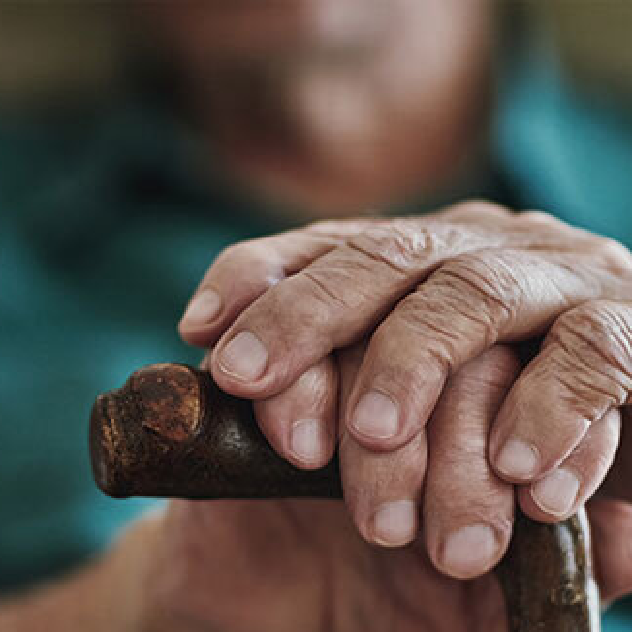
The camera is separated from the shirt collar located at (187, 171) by 0.804 m.
